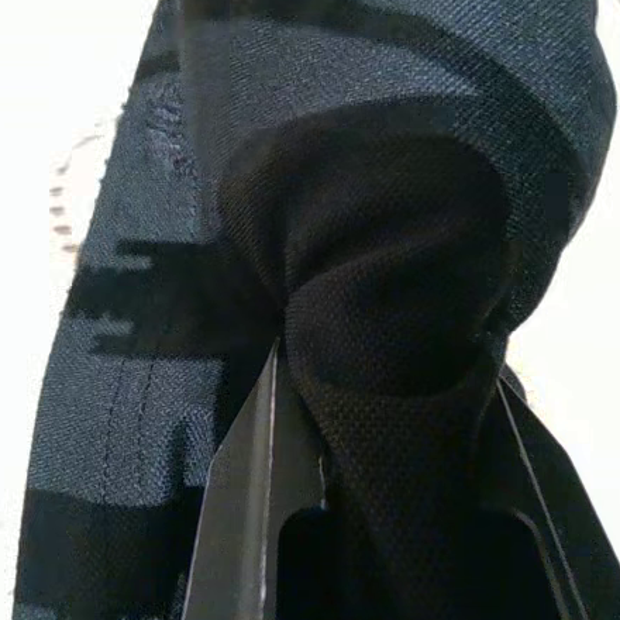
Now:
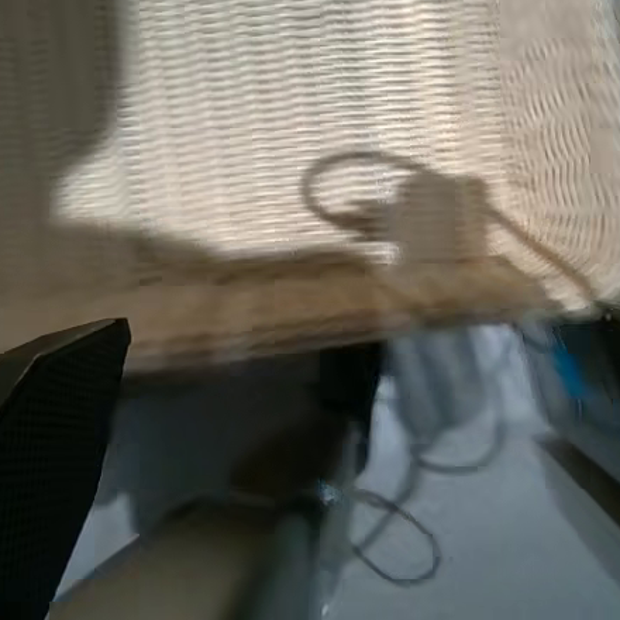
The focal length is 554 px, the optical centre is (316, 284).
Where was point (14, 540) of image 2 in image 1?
on the gripper
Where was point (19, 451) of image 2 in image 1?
on the gripper
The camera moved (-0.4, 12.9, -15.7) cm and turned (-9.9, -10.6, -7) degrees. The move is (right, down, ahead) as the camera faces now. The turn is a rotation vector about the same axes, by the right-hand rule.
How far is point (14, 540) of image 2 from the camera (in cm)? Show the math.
Match in image 1: it moves with the camera, so can't triangulate
Depth by eye ~ 7.0 cm
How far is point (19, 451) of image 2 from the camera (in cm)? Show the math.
Match in image 1: it moves with the camera, so can't triangulate
Depth by eye ~ 7.1 cm
